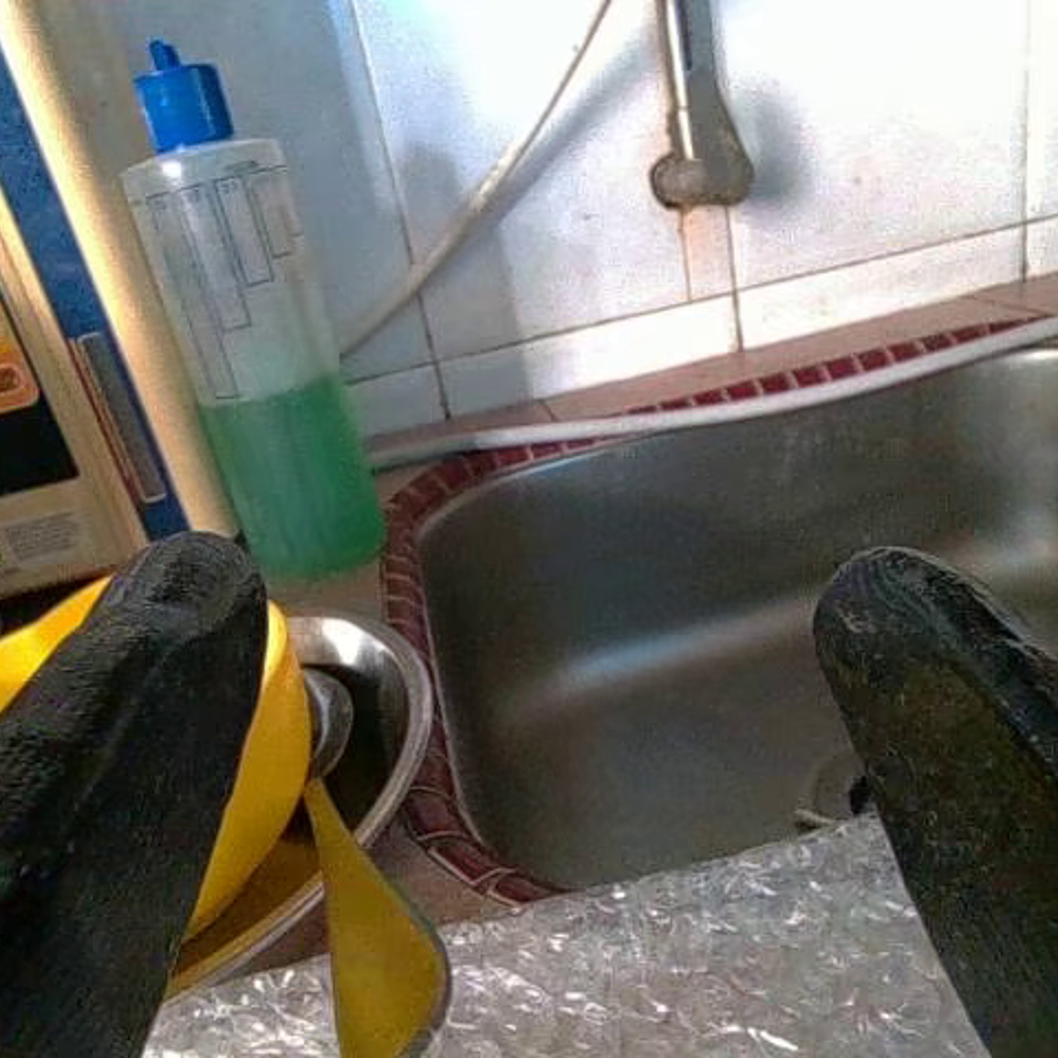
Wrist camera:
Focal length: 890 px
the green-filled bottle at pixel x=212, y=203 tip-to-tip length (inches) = 8.1
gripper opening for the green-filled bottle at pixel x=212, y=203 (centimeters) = 5.6
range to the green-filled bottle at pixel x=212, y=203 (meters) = 0.315
